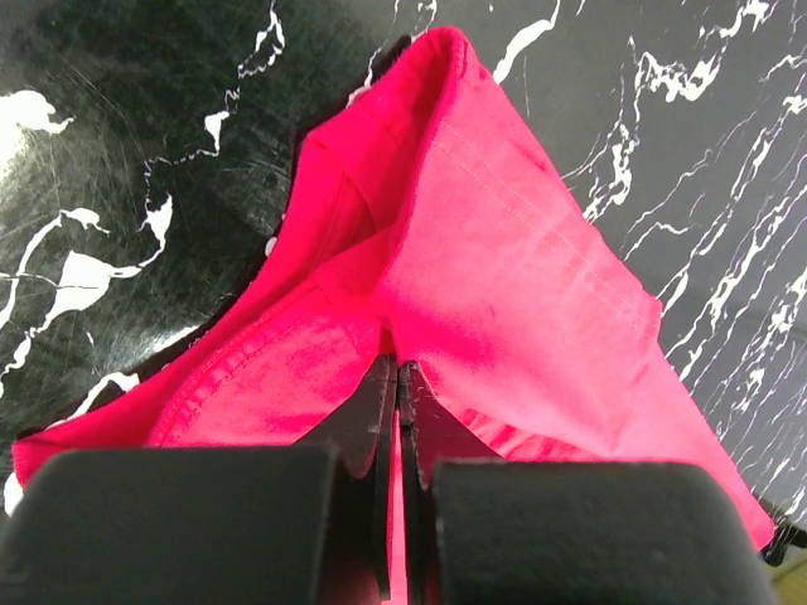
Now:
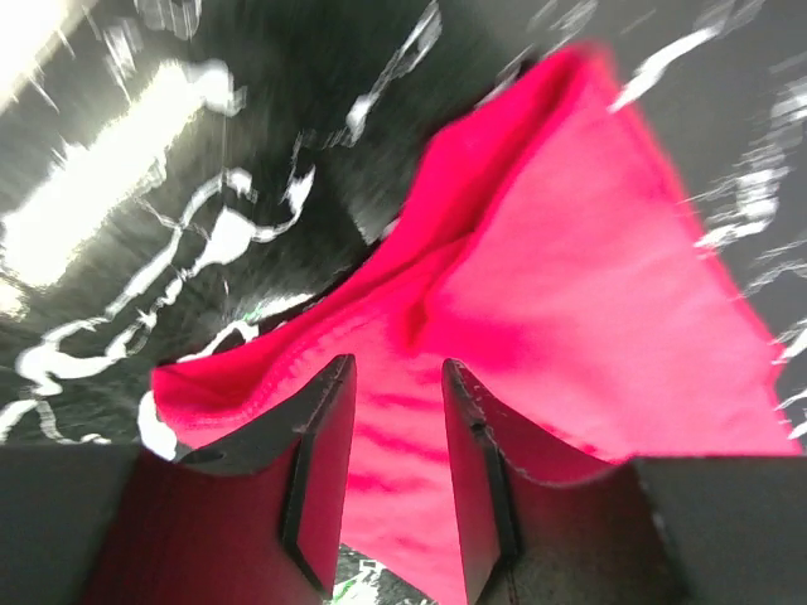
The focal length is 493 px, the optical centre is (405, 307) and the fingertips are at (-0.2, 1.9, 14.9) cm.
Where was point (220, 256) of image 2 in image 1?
[75, 303]
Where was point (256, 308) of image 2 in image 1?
[132, 354]
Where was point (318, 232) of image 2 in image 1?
[190, 260]
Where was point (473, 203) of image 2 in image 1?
[362, 202]
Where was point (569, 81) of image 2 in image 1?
[452, 53]
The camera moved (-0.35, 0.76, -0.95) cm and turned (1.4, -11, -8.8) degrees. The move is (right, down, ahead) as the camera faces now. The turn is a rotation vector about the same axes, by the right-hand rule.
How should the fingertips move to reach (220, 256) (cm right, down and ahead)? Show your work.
Match in image 1: (75, 303)
Lens distortion: small
Without the rotation = (75, 303) rotated by (-1.4, 11, 8.8) degrees = (201, 276)
Parallax in y = 276 - 256 = 20 px
Pixels from centre = 276 - 307 = -31 px
Depth = (focal length * move down - pixels from centre * move ahead) / parallax = (493 * 0.76 - (-31) * (-0.95)) / 20 = (374.68 - 29.45) / 20 = 345.23 / 20 = 17.3 cm
Right of the camera = (x - centre x) * depth / focal length = (220 - 405) * 17.3 / 493 = -6.5 cm
Down from the camera = (y - centre y) * depth / focal length = (256 - 307) * 17.3 / 493 = -1.8 cm
Offset = (right, down, depth) - fingertips = (-6.5, -1.8, 17.3) - (-0.2, 1.9, 14.9) = (-6.3, -3.7, 2.4) cm
Would the fingertips close on that exact spot? no
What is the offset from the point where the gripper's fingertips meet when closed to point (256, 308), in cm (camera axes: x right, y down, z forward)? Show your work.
Match in image 1: (132, 354)
Lens distortion: small
Without the rotation = (132, 354) rotated by (-1.4, 11, 8.8) degrees = (240, 330)
Parallax in y = 330 - 308 = 22 px
Pixels from centre = 330 - 307 = 23 px
Depth = (focal length * move down - pixels from centre * move ahead) / parallax = (493 * 0.76 - 23 * (-0.95)) / 22 = (374.68 - (-21.85)) / 22 = 396.53 / 22 = 18.0 cm
Right of the camera = (x - centre x) * depth / focal length = (256 - 405) * 18.0 / 493 = -5.4 cm
Down from the camera = (y - centre y) * depth / focal length = (308 - 307) * 18.0 / 493 = 0.0 cm
Offset = (right, down, depth) - fingertips = (-5.4, 0.0, 18.0) - (-0.2, 1.9, 14.9) = (-5.2, -1.9, 3.1) cm
Would the fingertips close on that exact spot? no
